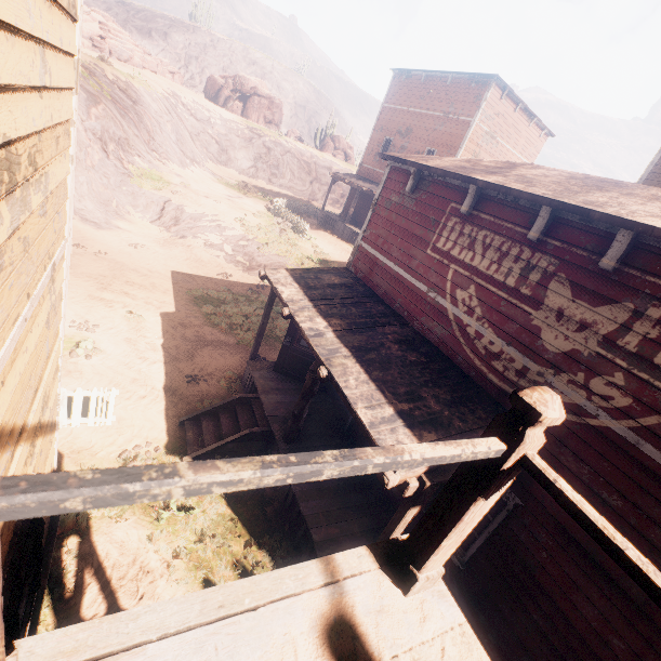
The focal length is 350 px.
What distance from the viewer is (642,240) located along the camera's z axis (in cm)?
409

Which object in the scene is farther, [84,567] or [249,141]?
[249,141]

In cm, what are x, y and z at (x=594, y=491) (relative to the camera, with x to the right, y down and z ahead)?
(322, 197, 425)

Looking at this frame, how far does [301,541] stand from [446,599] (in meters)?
5.57

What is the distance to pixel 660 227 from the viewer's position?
3.78 m

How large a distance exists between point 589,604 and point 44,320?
6482 mm

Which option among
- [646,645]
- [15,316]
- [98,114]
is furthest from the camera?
[98,114]

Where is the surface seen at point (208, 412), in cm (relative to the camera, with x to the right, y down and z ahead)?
(-293, 197, 832)

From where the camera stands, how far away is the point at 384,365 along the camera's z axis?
5.78 meters

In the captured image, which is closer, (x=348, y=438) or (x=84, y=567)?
(x=84, y=567)

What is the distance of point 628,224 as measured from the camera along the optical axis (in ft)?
13.3

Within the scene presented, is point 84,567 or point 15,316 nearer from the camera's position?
point 15,316

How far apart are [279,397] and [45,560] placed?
17.0 ft

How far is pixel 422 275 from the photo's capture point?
707 centimetres

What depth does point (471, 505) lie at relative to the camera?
1.44m

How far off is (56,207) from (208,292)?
40.7ft

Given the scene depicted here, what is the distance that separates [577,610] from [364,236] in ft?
25.7

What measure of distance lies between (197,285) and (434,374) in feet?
39.9

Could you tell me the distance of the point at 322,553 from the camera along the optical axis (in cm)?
574

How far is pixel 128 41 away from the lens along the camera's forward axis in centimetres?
3395

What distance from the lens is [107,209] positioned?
1804 cm

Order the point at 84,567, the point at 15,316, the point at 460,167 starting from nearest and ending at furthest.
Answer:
1. the point at 15,316
2. the point at 84,567
3. the point at 460,167

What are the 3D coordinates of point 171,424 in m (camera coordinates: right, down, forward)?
(-3.73, 2.20, 8.12)
